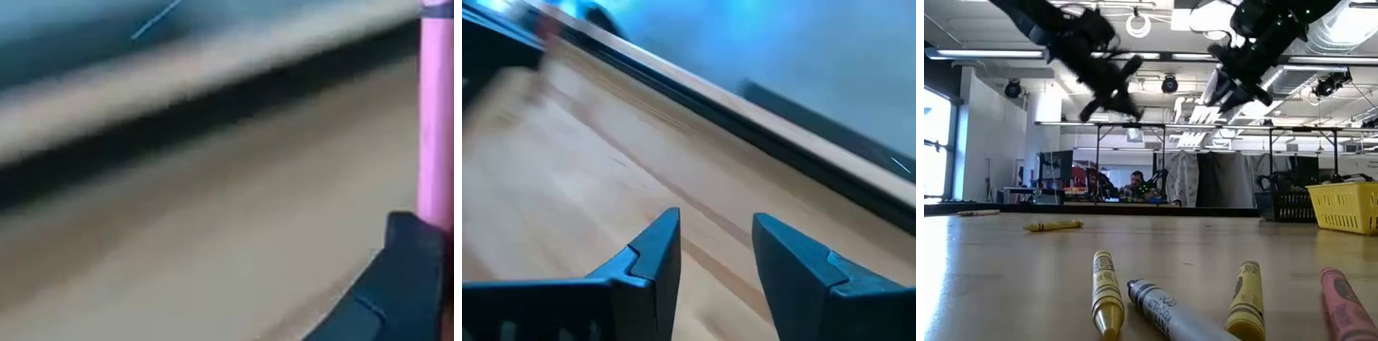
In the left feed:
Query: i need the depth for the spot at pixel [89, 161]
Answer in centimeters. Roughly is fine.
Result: About 29 centimeters.
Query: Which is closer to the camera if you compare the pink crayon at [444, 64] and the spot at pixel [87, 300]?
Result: The pink crayon at [444, 64].
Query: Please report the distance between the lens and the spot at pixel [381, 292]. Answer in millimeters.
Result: About 74 millimeters.
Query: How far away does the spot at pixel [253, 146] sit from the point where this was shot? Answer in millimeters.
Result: About 321 millimeters.
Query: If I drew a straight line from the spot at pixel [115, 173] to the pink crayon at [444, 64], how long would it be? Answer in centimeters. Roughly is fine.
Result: About 22 centimeters.
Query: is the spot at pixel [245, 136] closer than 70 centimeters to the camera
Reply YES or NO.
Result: YES.
